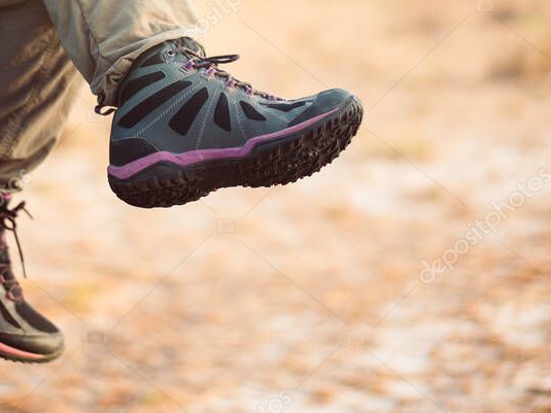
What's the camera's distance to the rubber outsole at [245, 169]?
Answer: 1.69 m.
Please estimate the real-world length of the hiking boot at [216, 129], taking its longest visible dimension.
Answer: 0.27 m.
